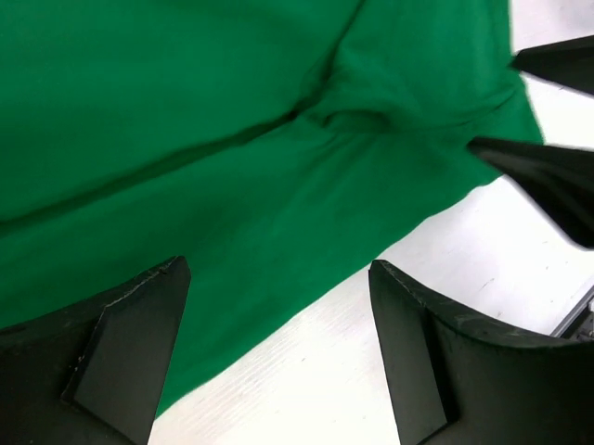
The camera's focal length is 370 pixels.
point (x=564, y=266) distance to camera - 44.4 centimetres
measured depth of point (x=445, y=339) - 7.5 centimetres
nearer the camera, point (x=242, y=231) or point (x=121, y=395) - Point (x=121, y=395)
camera range to point (x=310, y=400) - 25.2 centimetres
